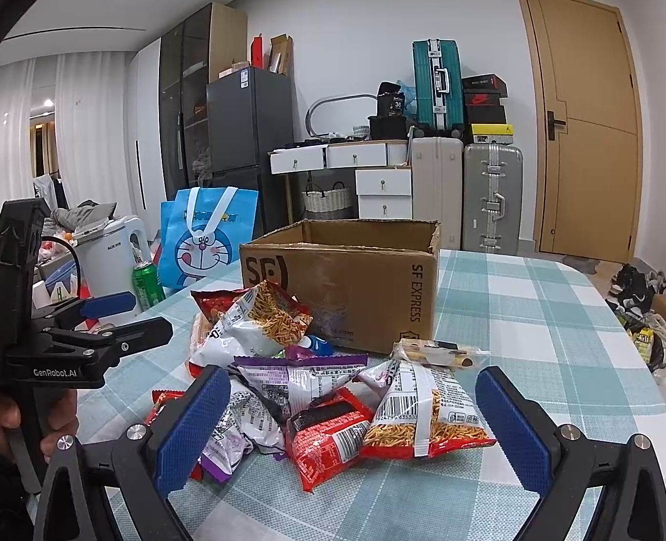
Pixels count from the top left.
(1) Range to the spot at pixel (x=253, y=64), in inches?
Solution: 99.0 in
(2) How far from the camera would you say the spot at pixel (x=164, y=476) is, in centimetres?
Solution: 5.5 cm
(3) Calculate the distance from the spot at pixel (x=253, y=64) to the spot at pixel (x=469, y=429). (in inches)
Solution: 134.1 in
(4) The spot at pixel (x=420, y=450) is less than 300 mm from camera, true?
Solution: yes
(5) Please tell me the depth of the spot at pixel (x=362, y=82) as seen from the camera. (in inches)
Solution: 98.5 in
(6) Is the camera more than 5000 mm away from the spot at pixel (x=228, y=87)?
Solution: no
